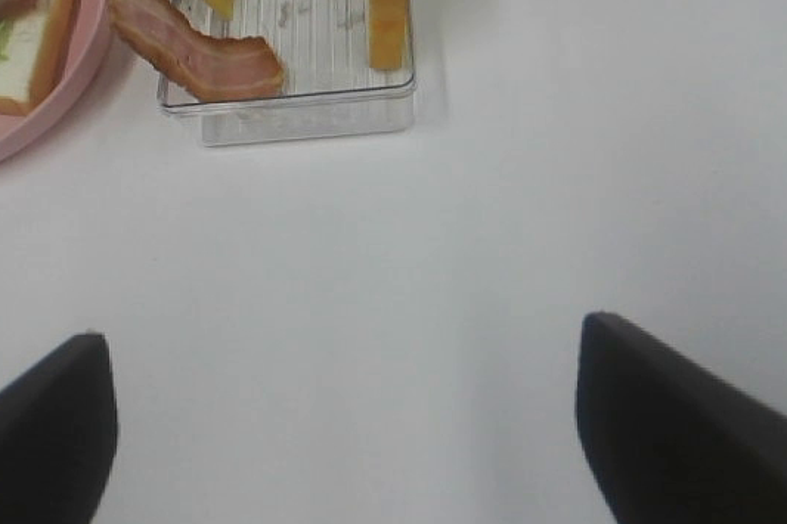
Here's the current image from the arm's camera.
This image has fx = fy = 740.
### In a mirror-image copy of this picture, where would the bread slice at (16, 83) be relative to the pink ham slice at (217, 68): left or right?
right

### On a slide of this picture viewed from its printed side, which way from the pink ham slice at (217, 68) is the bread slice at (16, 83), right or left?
left

